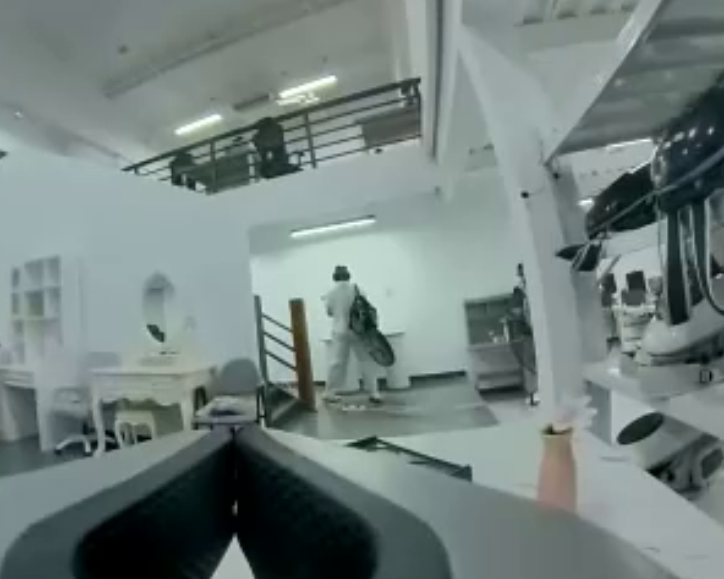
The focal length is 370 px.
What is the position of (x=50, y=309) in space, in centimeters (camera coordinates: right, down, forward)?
(-312.0, 26.8, 292.3)

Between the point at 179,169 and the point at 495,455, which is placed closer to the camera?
the point at 495,455

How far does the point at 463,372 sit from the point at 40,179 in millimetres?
6118

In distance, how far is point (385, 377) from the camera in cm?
533.0

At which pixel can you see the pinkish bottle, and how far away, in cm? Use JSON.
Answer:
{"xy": [556, 465], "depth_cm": 50.2}

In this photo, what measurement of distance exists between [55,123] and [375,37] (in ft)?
20.63

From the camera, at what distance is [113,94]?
546.1 centimetres

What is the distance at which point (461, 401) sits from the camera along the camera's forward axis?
4.26 m

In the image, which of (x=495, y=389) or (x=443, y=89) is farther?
(x=495, y=389)

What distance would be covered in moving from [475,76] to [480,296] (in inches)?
153.15

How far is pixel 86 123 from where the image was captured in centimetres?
557.4

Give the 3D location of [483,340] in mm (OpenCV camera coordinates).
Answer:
(1679, 706, 5335)

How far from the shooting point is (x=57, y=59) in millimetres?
4041

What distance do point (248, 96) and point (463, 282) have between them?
5.67 m

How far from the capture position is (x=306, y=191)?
4579 mm

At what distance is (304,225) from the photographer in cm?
560.3

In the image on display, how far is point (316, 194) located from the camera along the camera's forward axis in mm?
4574

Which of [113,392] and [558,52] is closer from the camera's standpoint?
[558,52]
